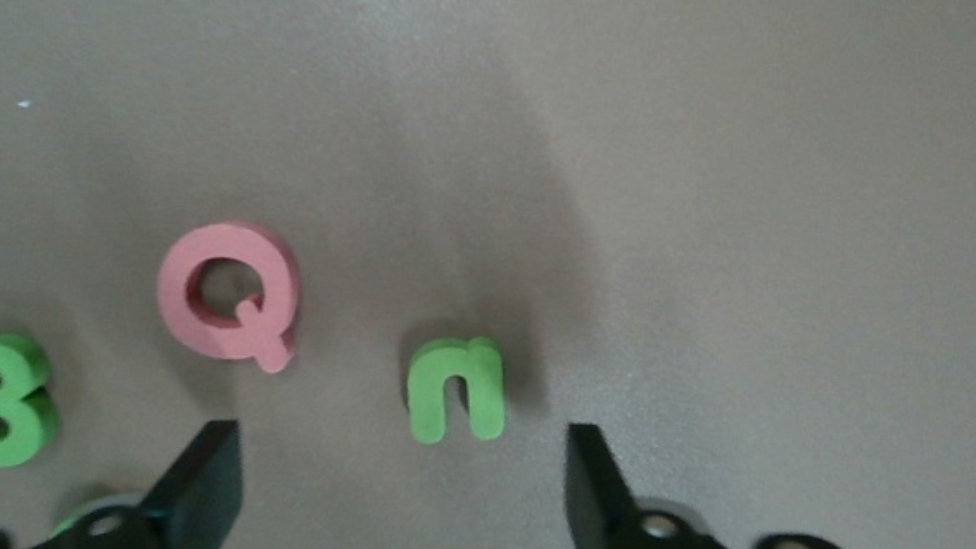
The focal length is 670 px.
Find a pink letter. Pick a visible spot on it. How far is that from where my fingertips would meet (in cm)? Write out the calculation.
Where the fingertips would meet: at (402, 470), depth ~ 16.4 cm
Pink letter: at (259, 332), depth ~ 16.1 cm
Ahead = object depth - fingertip depth = 16.1 - 16.4 = -0.3 cm
Right of the fingertips ~ -3.4 cm
Down from the fingertips ~ -3.5 cm
Total distance = sqrt(ahead**2 + right**2 + down**2) = sqrt((-0.3)**2 + (-3.4)**2 + (-3.5)**2) = 4.9 cm
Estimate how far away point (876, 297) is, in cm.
17.0
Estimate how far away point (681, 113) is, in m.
0.164
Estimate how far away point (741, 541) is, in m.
0.178
